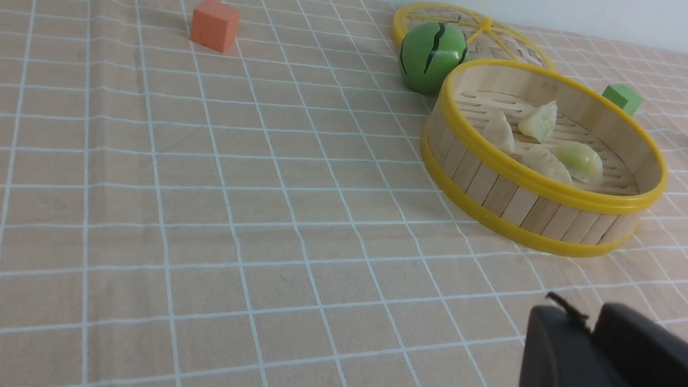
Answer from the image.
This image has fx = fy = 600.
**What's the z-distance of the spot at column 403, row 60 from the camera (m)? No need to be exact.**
approximately 0.65 m

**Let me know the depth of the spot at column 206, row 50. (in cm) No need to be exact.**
approximately 62 cm

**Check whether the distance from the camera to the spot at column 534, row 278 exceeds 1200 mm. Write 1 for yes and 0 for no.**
0

